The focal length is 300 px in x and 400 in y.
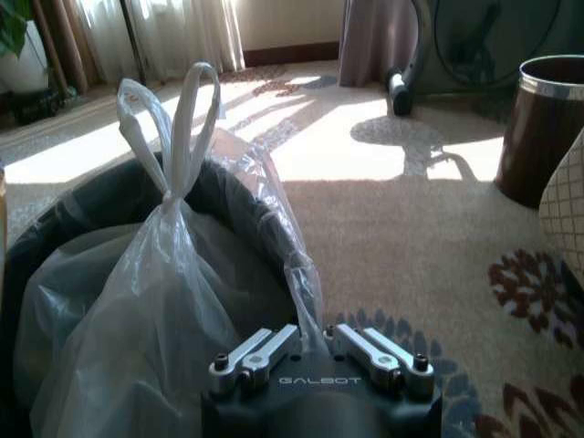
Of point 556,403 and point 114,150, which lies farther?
point 114,150

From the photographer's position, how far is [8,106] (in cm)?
217.5

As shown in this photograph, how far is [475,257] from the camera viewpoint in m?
0.709

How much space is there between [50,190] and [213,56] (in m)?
1.362

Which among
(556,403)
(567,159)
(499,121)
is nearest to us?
(556,403)

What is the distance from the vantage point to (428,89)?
4.675 ft

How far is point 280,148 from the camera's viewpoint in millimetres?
1250

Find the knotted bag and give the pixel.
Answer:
(174,182)

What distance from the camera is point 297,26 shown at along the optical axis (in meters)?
2.183

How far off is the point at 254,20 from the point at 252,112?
946 millimetres

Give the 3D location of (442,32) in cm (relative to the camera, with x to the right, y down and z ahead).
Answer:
(64.8, -64.7, 131.3)

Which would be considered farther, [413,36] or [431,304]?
[413,36]

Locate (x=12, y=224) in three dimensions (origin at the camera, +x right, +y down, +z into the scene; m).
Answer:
(-0.986, -0.005, 1.022)

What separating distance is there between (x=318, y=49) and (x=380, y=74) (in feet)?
2.297

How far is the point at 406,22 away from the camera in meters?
1.581

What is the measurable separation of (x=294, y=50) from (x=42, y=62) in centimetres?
167.9

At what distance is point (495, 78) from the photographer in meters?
1.319

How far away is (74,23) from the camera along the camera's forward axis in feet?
7.457
